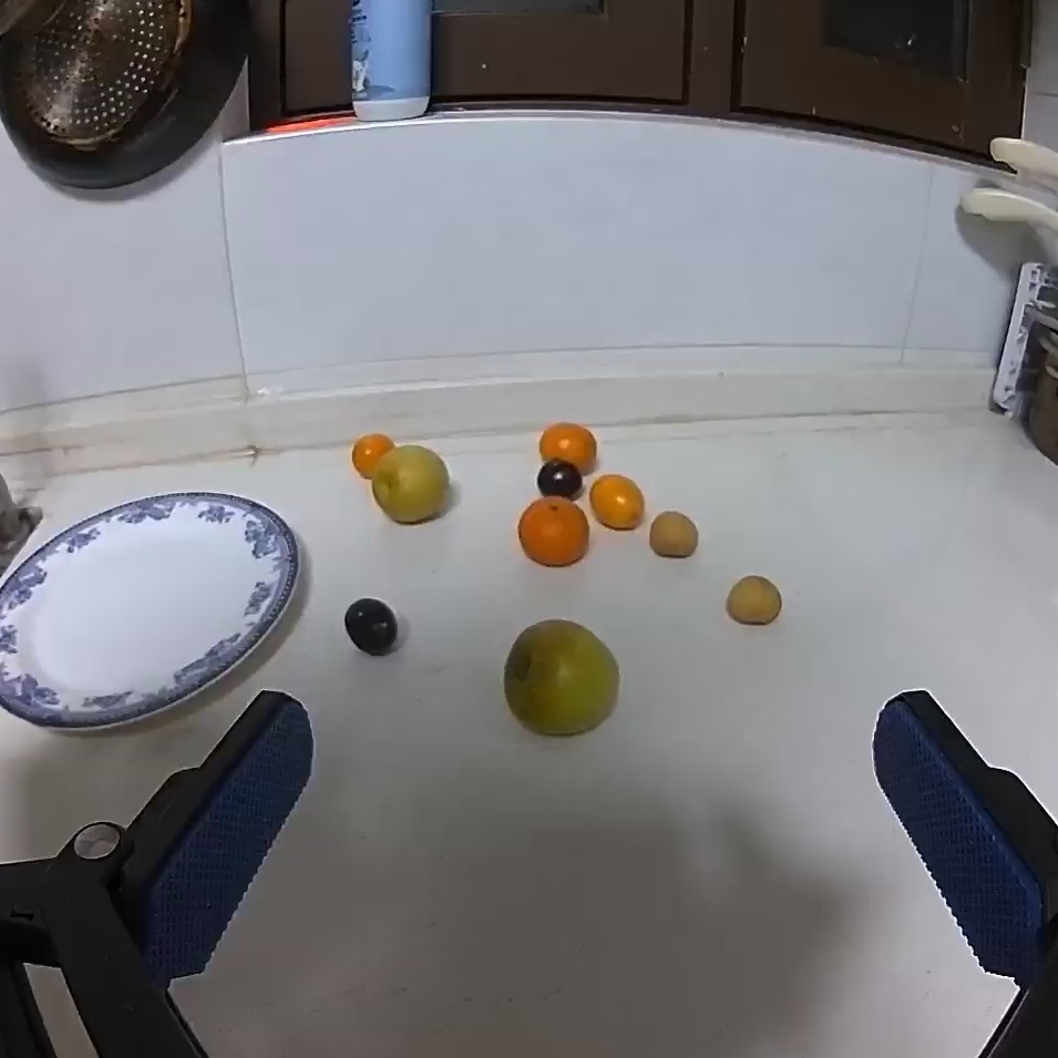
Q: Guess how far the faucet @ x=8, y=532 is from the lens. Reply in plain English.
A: Around 39 centimetres.
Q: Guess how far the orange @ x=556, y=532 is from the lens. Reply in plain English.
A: Around 38 centimetres.
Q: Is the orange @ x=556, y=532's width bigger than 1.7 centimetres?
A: Yes
